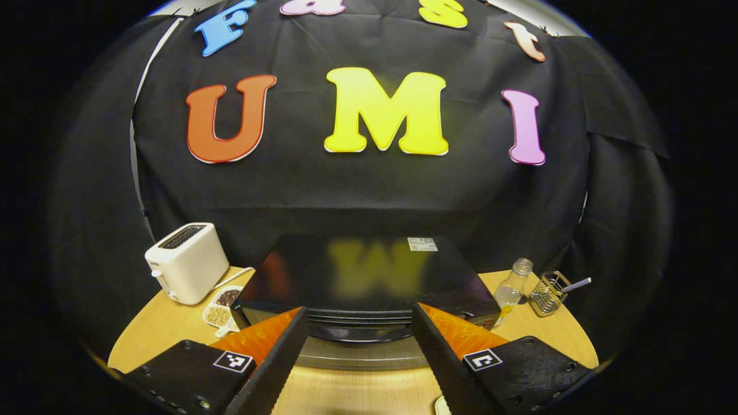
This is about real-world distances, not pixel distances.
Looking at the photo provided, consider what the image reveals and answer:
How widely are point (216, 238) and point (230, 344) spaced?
0.518 meters

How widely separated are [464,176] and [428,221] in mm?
178

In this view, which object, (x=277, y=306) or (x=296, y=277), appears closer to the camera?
(x=277, y=306)

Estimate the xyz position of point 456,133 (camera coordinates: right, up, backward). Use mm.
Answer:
(239, 230, -529)

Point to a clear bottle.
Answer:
(512, 288)

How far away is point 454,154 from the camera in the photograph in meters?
0.543

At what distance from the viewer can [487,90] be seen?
0.484 meters

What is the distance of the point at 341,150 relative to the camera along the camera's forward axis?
20.68 inches

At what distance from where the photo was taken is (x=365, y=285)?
0.245m

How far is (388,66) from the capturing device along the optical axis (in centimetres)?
48.3

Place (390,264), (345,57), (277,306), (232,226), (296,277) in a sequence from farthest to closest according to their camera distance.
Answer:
(232,226) > (345,57) > (390,264) > (296,277) > (277,306)

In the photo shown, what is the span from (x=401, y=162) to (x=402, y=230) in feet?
0.678

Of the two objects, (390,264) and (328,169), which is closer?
(390,264)

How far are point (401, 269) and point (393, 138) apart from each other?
0.389m

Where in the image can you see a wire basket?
(551, 293)

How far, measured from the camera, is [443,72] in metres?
0.484

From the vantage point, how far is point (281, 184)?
529 mm

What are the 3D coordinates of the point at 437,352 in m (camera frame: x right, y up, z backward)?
(0.036, -0.082, -0.082)

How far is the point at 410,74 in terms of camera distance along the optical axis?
0.485 metres

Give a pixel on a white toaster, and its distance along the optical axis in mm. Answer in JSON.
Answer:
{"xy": [186, 262], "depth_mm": 327}

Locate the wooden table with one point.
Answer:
[337,410]

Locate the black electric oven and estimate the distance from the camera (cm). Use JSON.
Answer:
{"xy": [364, 274], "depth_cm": 26.6}
